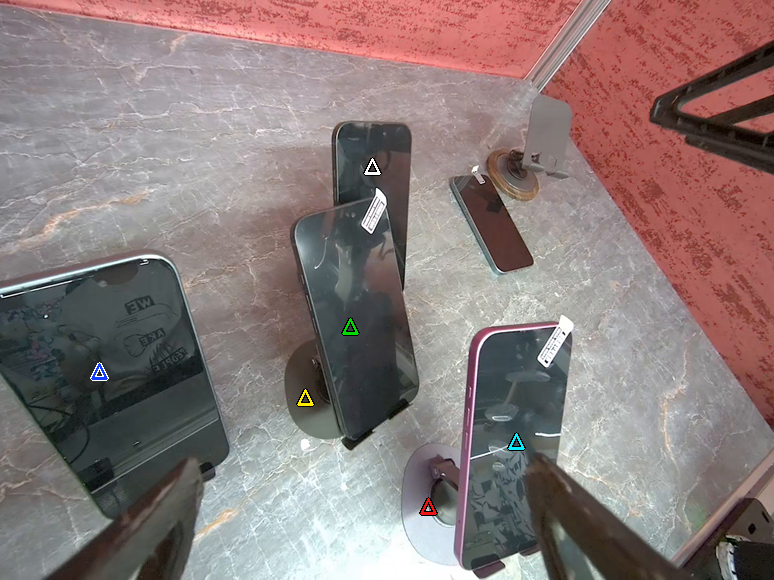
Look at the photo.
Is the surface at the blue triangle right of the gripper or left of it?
Left.
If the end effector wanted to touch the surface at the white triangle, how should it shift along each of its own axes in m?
Right 0.010 m, up 0.052 m, forward 0.209 m.
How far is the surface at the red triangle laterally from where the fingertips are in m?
Right 0.057 m.
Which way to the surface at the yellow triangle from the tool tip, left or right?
Left.
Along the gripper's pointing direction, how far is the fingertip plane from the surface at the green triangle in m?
0.120 m.
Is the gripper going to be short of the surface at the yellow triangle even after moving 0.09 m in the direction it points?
Yes.
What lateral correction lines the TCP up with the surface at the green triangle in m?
Left 0.006 m.
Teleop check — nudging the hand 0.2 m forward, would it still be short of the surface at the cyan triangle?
No.
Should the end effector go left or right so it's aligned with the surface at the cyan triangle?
Right.
